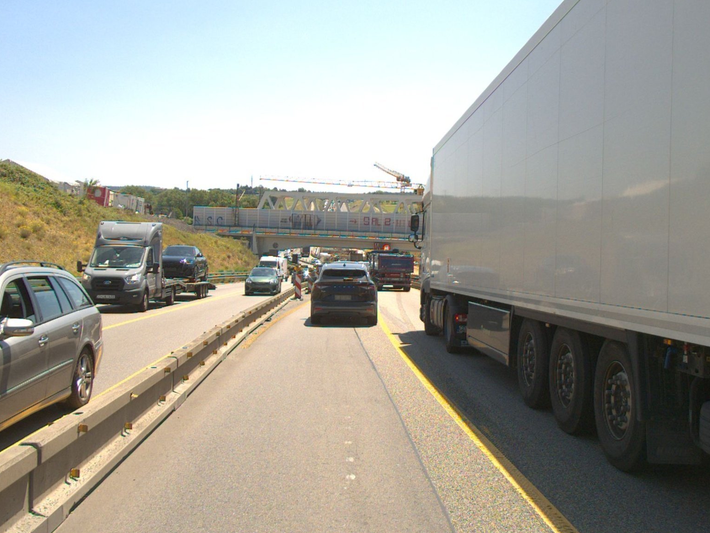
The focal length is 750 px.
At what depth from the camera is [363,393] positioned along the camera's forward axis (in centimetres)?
917

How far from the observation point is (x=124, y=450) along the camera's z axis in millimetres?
5732

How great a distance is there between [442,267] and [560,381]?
24.1ft

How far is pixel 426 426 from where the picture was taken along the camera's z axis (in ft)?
23.7

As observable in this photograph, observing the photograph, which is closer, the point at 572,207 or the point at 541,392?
the point at 572,207

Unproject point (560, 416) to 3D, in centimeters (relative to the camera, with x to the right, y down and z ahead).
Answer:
(215, 150, 788)

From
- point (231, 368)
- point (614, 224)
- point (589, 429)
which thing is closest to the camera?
point (614, 224)

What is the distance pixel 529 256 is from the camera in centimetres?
824

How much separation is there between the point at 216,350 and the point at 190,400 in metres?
2.67

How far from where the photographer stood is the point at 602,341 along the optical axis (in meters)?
6.36

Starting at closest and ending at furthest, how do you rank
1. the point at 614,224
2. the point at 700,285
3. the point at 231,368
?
the point at 700,285 < the point at 614,224 < the point at 231,368

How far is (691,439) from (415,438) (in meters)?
2.48

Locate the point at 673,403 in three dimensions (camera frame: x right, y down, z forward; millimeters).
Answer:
(2142, 878, 5064)

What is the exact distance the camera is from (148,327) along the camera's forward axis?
18.3 meters

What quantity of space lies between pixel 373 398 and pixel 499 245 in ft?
8.48

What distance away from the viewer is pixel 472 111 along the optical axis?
11.7 meters

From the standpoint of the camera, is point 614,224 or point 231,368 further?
point 231,368

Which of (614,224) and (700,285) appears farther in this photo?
(614,224)

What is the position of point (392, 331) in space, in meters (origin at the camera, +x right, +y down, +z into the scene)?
(0.91, 1.52, 18.31)

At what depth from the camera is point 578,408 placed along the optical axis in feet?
22.6

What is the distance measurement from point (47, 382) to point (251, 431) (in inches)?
74.5

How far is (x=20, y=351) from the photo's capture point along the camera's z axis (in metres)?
6.07

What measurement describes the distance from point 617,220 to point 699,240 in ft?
4.38
